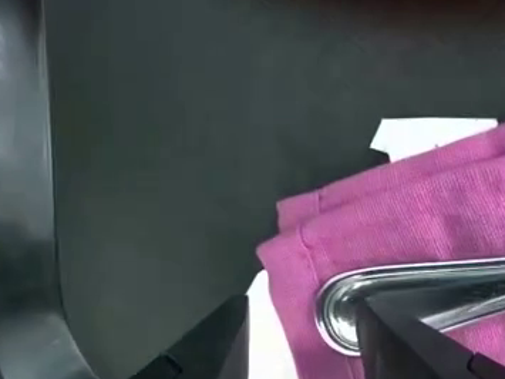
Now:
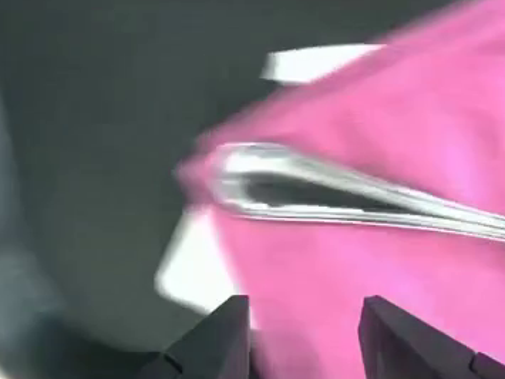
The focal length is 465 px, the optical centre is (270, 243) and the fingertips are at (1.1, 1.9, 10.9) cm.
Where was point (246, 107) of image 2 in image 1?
[346, 179]
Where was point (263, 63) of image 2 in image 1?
[376, 131]
